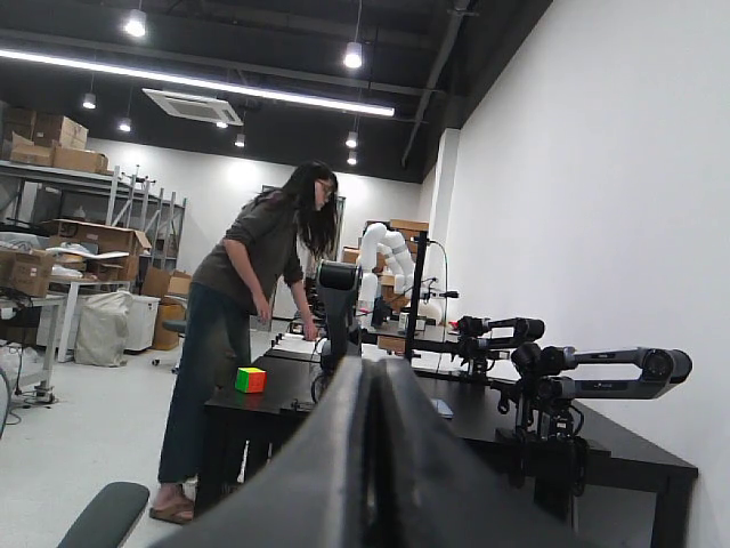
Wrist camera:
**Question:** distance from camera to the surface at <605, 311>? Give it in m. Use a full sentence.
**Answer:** From the viewpoint of this photo, the surface at <605, 311> is 1.94m away.

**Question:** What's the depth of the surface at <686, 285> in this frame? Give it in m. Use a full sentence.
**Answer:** The distance from the camera to the surface at <686, 285> is 1.48m.

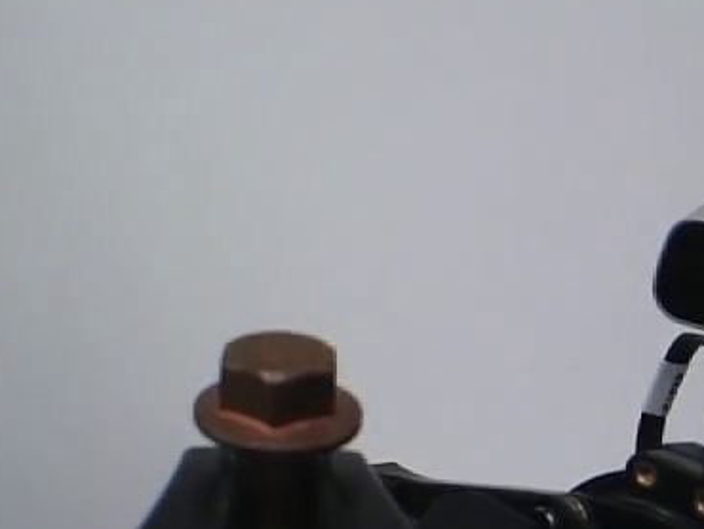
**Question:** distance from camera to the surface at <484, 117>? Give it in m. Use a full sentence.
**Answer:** From the viewpoint of this photo, the surface at <484, 117> is 0.73m away.

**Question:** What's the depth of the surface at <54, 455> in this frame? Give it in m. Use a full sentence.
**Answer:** The distance from the camera to the surface at <54, 455> is 1.04m.

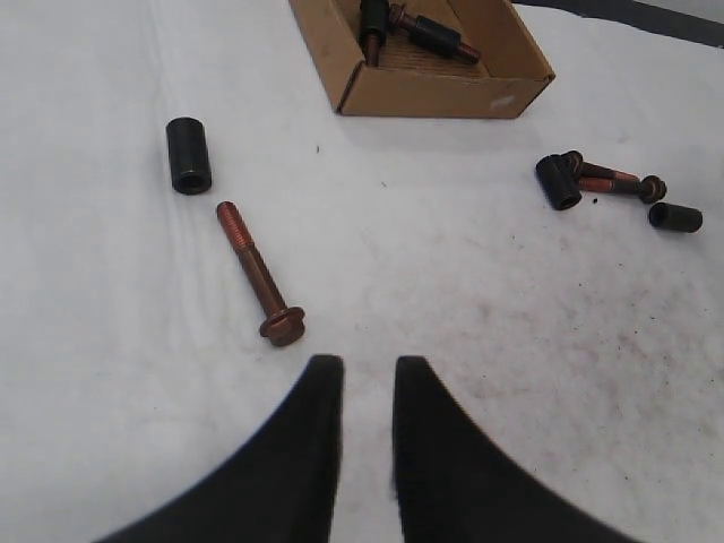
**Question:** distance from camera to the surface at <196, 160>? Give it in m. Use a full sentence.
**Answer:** From the viewpoint of this photo, the surface at <196, 160> is 0.26m away.

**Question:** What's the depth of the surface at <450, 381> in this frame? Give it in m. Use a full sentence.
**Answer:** The distance from the camera to the surface at <450, 381> is 0.26m.

